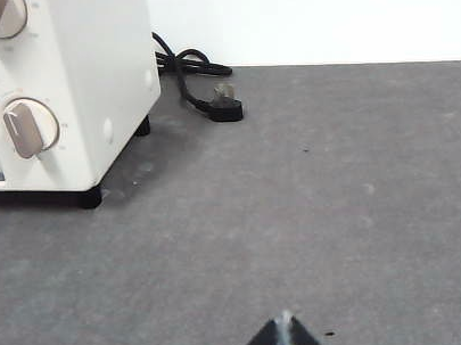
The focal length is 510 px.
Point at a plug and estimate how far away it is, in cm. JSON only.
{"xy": [225, 108], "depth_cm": 55.2}
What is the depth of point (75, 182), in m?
0.370
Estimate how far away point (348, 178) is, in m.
0.445
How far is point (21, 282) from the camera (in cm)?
33.0
